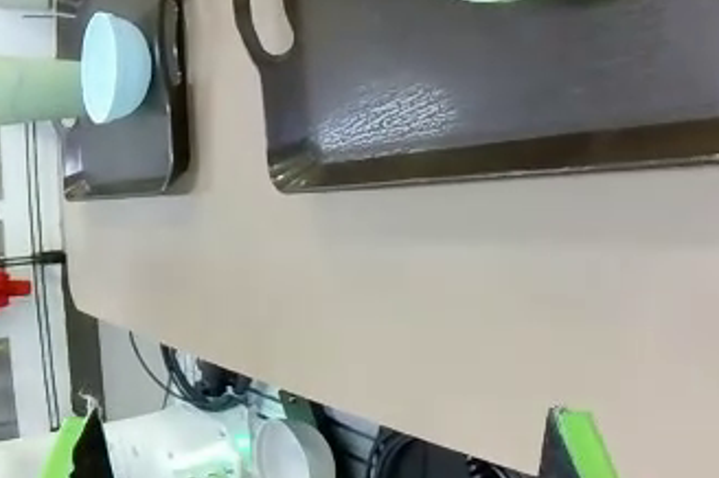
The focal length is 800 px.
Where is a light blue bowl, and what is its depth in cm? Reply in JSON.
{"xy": [117, 62], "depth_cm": 76.0}
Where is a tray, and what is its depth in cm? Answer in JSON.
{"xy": [671, 55], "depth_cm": 31.5}
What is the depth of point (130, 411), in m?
3.800
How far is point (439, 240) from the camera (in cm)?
45.8
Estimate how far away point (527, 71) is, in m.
0.386
